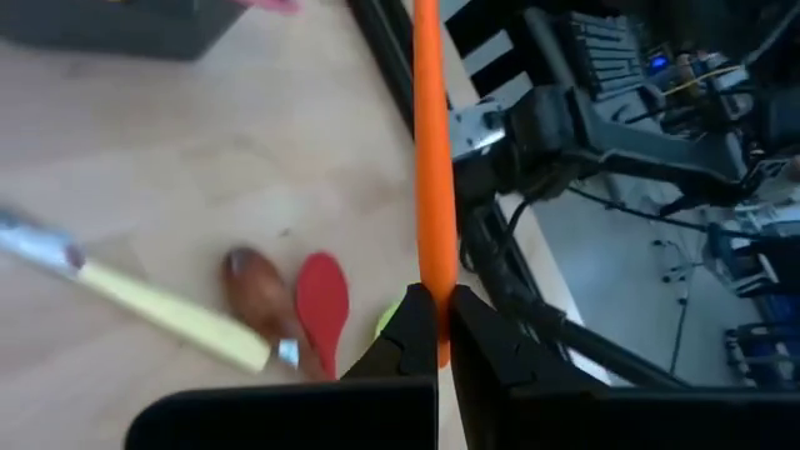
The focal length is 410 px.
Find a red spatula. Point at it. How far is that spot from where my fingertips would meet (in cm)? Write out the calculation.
Where the fingertips would meet: pixel (440, 300), depth ≈ 11.0 cm
Red spatula: pixel (320, 295), depth ≈ 28.3 cm
Ahead = object depth - fingertip depth = 28.3 - 11.0 = 17.3 cm
Right of the fingertips ≈ -6.8 cm
Down from the fingertips ≈ 2.7 cm
Distance = √(ahead² + right² + down²) = √(17.3² + (-6.8)² + 2.7²) = 18.8 cm
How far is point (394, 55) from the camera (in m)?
0.430
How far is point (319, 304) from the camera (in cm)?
28.0
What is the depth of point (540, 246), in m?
0.555
